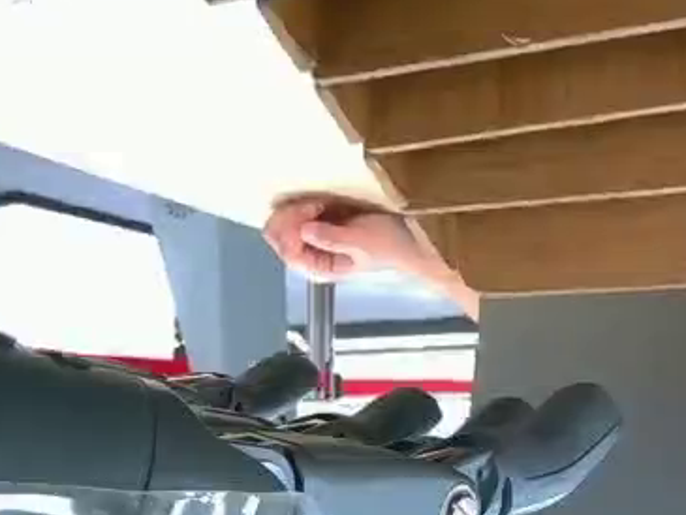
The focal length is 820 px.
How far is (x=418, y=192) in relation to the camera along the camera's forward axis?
0.206 m

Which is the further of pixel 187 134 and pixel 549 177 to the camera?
pixel 187 134

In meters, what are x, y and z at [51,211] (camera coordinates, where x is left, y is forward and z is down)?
(1.121, 3.243, -0.184)

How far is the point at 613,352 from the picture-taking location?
0.334 m

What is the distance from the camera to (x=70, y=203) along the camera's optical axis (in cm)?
325.1

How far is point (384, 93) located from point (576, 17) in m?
0.056

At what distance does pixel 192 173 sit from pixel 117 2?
0.853 feet

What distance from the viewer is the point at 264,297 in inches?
62.52

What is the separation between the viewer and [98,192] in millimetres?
3140

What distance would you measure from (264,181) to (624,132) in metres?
0.444

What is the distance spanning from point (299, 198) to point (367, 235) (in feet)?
0.212

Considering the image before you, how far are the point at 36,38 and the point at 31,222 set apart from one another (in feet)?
9.743

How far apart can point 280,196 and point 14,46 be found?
29.1cm

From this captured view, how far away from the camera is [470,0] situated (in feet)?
0.521

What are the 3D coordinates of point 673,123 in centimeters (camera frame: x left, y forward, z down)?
(-7.5, 17.6, -3.0)

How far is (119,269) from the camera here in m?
3.468

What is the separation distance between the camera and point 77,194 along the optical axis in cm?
315.7

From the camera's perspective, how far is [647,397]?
32.0 centimetres

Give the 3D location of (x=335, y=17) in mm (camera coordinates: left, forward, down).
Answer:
(1, 173, -52)

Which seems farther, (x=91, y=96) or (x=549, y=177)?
(x=91, y=96)
